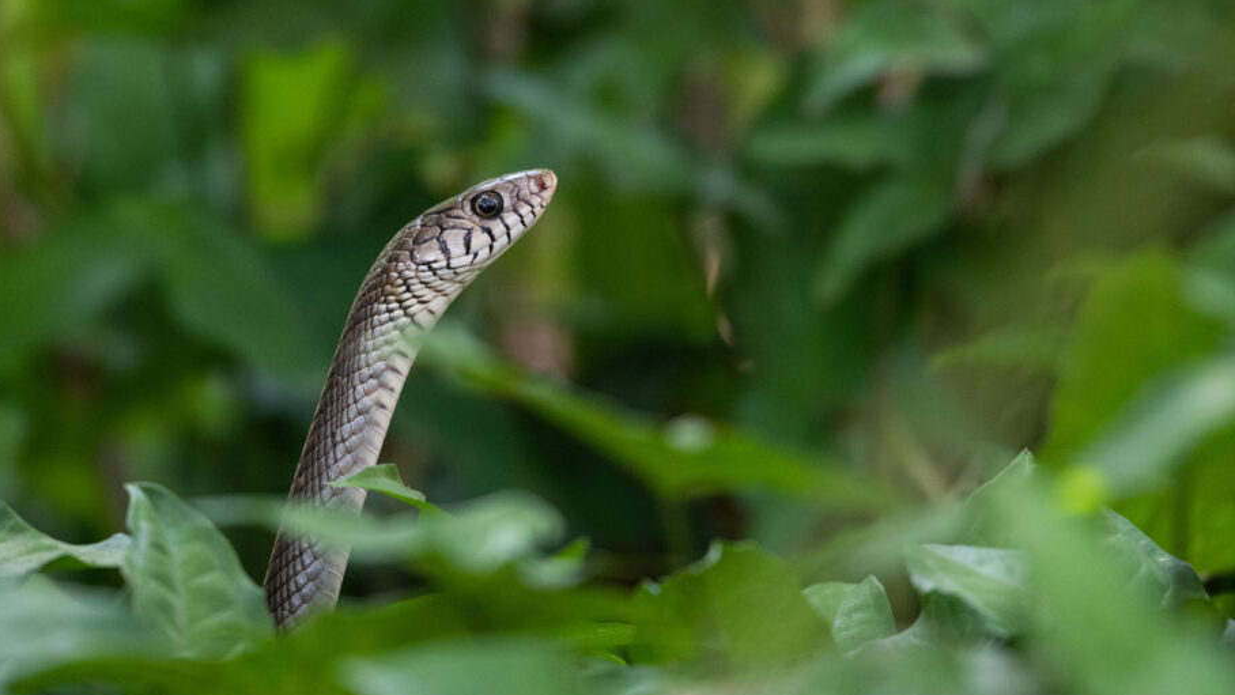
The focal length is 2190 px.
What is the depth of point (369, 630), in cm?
33.3
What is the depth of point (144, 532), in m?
0.366
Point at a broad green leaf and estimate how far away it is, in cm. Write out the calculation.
Position in the image: (656, 445)
Endpoints: (422, 358), (886, 503)
Size in pixels = sqrt((886 - 422)^2 + (503 - 358)^2) = 486 px
Actual size ≈ 10.5 cm
Depth = focal length * actual size / size in pixels = 2190 * 10.5 / 486 = 47.3 cm
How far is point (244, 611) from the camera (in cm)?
36.6
